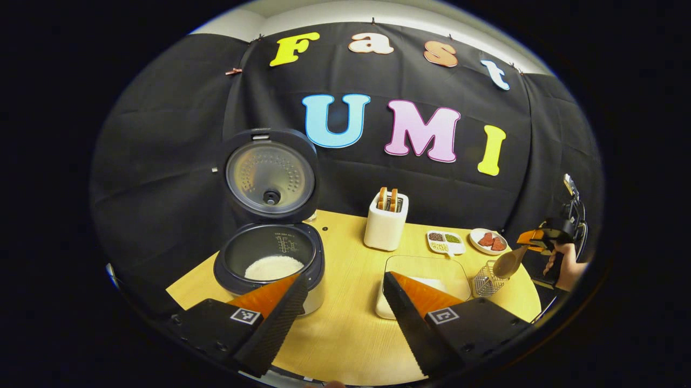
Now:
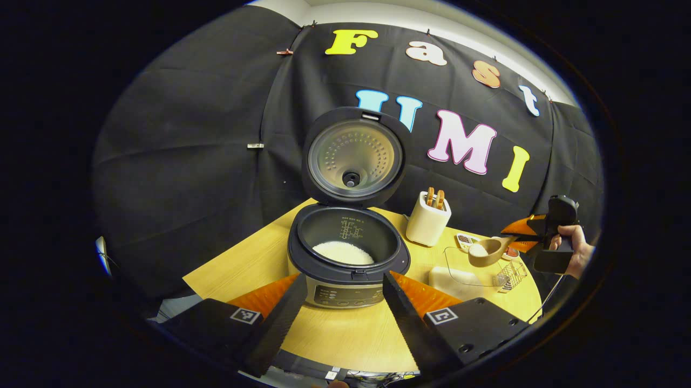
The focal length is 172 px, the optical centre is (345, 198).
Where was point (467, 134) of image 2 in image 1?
[426, 122]
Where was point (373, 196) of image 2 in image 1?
[299, 210]
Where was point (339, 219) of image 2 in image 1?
[272, 235]
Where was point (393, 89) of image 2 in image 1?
[338, 88]
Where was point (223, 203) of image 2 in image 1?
[201, 225]
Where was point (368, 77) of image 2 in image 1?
[312, 81]
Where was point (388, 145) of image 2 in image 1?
[294, 160]
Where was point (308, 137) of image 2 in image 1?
[223, 164]
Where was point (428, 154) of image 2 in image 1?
[386, 150]
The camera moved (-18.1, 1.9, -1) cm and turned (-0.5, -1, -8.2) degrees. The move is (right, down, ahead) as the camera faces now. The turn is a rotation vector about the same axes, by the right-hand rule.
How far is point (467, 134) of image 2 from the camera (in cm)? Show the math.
In image 1: (426, 122)
Lens distortion: too large to triangulate
Depth by eye ≈ 66.0 cm
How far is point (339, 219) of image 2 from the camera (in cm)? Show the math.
In image 1: (272, 235)
Lens distortion: too large to triangulate
Depth by eye ≈ 43.2 cm
